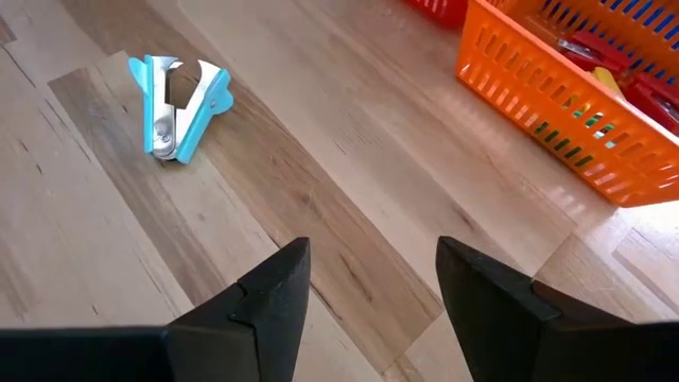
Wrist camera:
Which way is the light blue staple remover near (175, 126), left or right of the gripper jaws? left
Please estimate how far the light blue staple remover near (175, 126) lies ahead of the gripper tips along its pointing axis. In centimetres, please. 7.8 cm
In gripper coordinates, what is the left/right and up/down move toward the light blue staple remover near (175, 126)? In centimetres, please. 9.7 cm to the left; 2.5 cm up
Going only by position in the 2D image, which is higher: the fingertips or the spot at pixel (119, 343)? the fingertips
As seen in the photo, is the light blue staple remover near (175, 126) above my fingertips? yes
